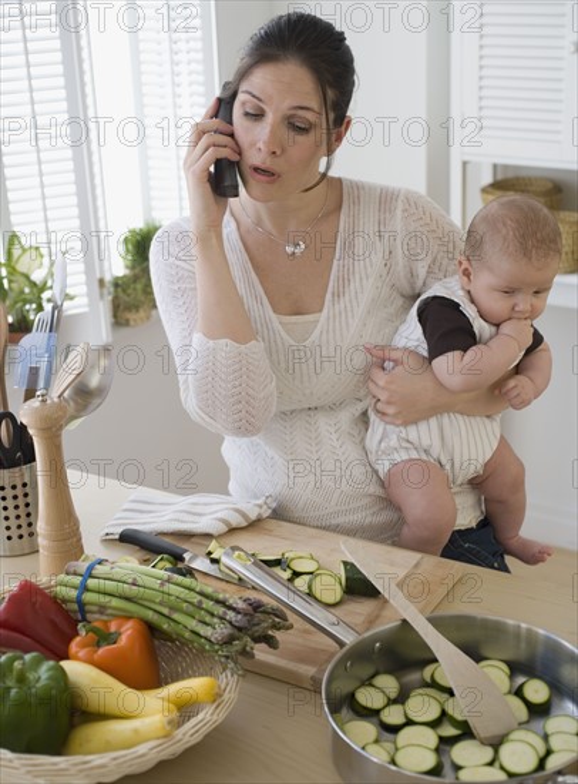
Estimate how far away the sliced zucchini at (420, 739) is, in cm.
115.0
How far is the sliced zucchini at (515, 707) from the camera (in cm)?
119.7
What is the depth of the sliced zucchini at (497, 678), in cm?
123.6
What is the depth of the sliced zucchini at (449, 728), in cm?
117.5
